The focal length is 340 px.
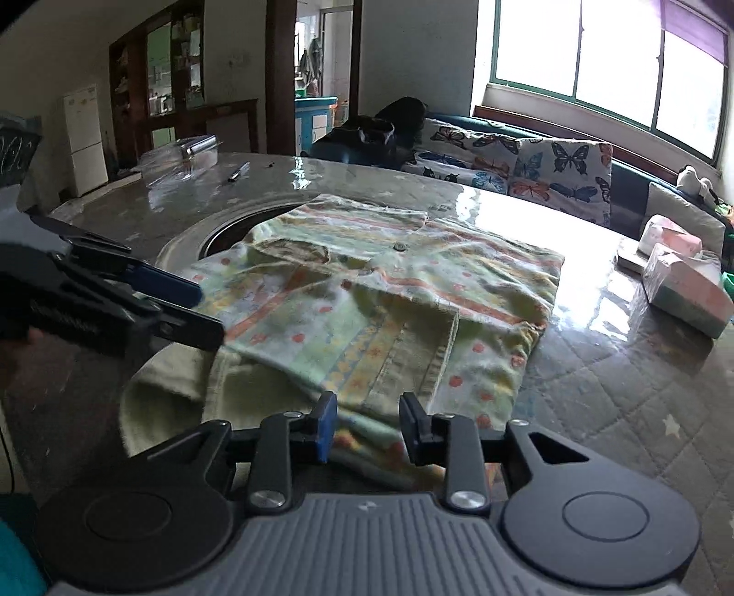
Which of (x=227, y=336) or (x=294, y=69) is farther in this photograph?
(x=294, y=69)

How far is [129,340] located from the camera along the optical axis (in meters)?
0.12

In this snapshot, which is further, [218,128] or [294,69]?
[218,128]

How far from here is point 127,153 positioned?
3.40m

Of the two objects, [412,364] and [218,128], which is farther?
[218,128]

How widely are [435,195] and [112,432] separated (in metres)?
0.51

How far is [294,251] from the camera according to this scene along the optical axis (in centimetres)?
33.2

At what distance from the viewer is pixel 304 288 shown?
0.851ft

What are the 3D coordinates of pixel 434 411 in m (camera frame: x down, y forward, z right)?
(0.051, 0.180, 0.036)

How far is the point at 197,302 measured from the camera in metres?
0.22

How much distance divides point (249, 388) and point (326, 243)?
0.704ft

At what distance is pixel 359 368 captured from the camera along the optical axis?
203mm

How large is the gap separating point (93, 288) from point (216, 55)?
11.052 feet

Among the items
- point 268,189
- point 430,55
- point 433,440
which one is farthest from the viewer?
point 430,55

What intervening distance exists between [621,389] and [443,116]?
2.04 meters

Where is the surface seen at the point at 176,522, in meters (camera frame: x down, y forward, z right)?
(0.035, 0.043, -0.033)

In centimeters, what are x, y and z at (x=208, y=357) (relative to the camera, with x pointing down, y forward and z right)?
(2.5, 19.7, -10.0)

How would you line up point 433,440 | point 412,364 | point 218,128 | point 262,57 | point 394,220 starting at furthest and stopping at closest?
point 218,128 > point 262,57 > point 394,220 > point 412,364 > point 433,440

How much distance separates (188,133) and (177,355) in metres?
3.27

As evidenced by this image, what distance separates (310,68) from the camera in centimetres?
328.6

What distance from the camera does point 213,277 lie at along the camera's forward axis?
27.1 cm

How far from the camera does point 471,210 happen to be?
46.5 cm

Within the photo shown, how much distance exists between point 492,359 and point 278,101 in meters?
2.88
